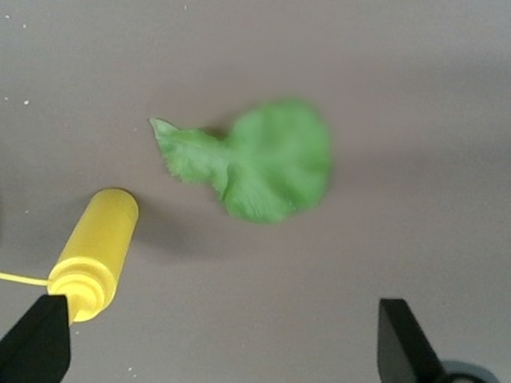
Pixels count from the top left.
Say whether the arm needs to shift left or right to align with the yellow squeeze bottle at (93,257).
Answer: Left.
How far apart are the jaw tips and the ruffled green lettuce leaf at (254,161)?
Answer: 12.7 inches.
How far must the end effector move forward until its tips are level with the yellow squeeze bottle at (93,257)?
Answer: 8.5 inches.
